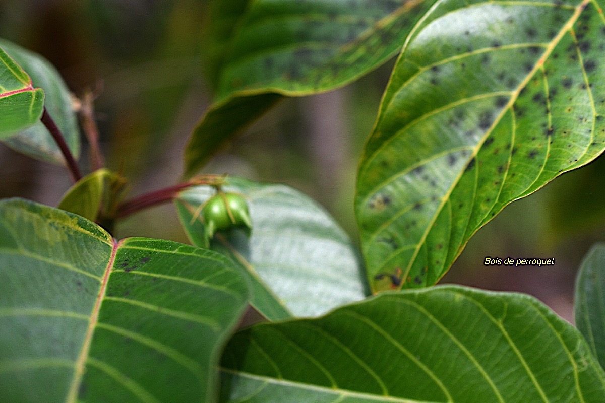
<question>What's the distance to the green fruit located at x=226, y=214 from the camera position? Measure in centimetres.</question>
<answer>18.6</answer>
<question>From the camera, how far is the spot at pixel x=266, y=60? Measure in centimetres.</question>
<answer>22.9</answer>
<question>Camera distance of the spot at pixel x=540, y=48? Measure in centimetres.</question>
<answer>17.0</answer>
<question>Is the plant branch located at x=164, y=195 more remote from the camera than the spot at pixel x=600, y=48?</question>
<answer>yes</answer>
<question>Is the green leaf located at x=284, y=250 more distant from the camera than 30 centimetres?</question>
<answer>no</answer>
